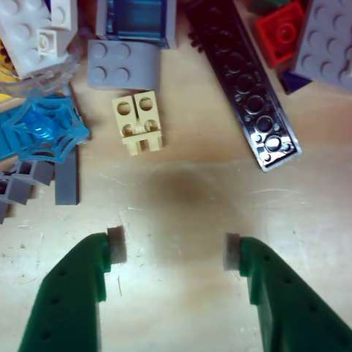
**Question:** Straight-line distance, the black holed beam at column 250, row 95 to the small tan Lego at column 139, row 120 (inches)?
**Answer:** Looks like 2.3 inches.

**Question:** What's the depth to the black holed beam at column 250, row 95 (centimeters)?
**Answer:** About 13.1 centimeters.

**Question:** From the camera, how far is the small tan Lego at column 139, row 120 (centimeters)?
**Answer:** It's 12.7 centimeters away.

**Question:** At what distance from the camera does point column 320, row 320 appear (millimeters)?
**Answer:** Roughly 76 millimeters.

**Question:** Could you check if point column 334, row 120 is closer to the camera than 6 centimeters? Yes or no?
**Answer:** no

